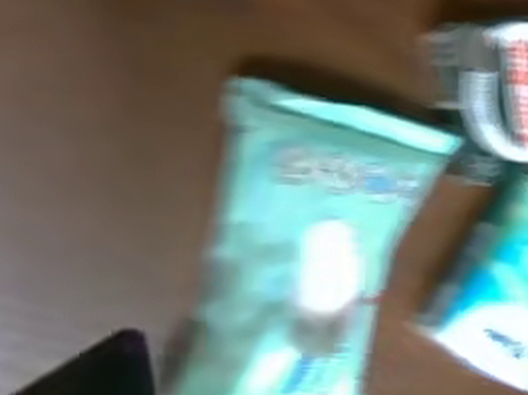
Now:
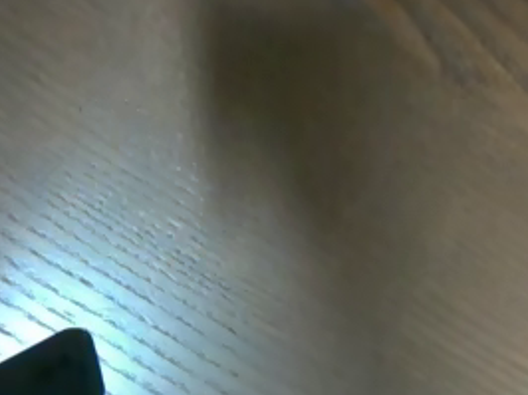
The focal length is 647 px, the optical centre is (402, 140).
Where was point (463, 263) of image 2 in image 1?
[36, 122]
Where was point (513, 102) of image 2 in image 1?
out of view
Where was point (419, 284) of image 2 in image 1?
out of view
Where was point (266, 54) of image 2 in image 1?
out of view
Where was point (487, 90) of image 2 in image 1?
out of view
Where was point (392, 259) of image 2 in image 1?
out of view
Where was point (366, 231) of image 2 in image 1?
out of view
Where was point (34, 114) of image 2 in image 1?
out of view
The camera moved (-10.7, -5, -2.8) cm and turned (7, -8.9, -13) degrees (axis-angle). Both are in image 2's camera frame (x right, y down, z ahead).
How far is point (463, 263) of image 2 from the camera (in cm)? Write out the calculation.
Same point in image 1: (36, 122)
Lens distortion: small
Corrected for the turn = (36, 122) rotated by (-7, 8.9, 13) degrees = (163, 134)
Shift in x = 163 - 463 = -300 px
Pixels from centre = 163 - 402 = -239 px
Depth = (focal length × move right - pixels from centre × move ahead) / shift = (647 × (-10.7) - (-239) × (-2.8)) / (-300) = (-6922.9 - 669.2) / (-300) = -7592.1 / (-300) = 25.3 cm
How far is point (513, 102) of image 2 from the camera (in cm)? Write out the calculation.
Same point in image 1: out of view, so can't triangulate
Depth by eye ≈ 25.6 cm
